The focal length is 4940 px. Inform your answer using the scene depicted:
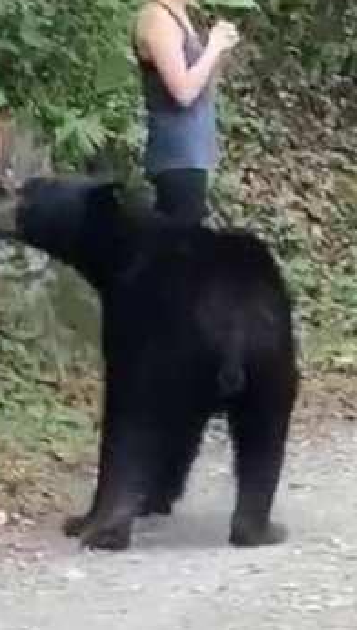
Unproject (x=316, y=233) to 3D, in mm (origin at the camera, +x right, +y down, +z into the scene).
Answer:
(802, -473, 28794)

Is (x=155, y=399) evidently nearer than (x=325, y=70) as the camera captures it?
Yes

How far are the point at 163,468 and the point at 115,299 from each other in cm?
75

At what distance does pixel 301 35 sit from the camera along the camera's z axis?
1248 inches

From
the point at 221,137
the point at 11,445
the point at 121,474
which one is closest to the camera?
the point at 121,474

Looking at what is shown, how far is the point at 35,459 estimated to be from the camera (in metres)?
19.2

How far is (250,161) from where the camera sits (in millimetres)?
29708

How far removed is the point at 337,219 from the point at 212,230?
1279 cm

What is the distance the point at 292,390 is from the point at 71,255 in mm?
873

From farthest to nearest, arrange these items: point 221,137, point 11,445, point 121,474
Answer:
point 221,137 → point 11,445 → point 121,474

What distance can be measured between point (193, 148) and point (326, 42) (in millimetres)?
13424

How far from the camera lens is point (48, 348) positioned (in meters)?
22.7

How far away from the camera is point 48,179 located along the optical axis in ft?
56.4

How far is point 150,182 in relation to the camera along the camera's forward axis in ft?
63.3

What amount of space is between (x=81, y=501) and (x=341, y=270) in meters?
10.0

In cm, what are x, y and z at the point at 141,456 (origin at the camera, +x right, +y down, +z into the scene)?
(-13, 47, 1657)

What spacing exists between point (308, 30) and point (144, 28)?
13391 mm

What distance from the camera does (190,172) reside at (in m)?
18.9

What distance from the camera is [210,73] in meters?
18.6

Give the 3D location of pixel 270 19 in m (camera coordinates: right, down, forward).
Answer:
(0.58, -1.85, 30.90)

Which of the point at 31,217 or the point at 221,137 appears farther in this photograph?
the point at 221,137

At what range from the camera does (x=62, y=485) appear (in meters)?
18.5

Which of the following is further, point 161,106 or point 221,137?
point 221,137
